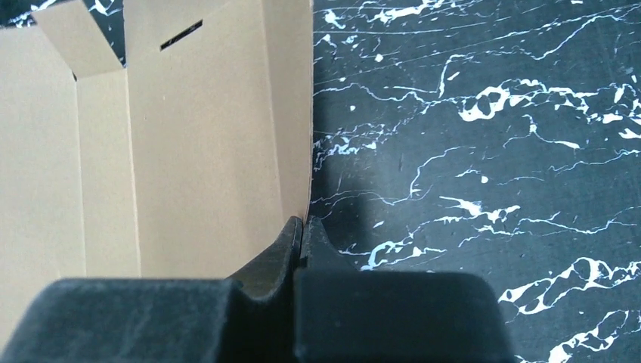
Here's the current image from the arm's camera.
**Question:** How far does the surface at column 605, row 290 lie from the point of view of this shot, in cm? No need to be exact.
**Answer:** 26 centimetres

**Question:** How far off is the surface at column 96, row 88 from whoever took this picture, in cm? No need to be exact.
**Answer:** 31 centimetres

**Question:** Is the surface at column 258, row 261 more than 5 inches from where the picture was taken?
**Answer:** nope

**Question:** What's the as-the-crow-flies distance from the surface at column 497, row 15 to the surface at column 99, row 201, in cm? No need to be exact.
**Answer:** 39 centimetres

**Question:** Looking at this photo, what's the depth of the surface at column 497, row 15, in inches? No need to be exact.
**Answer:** 11 inches

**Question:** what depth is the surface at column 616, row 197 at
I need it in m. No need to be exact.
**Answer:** 0.26 metres

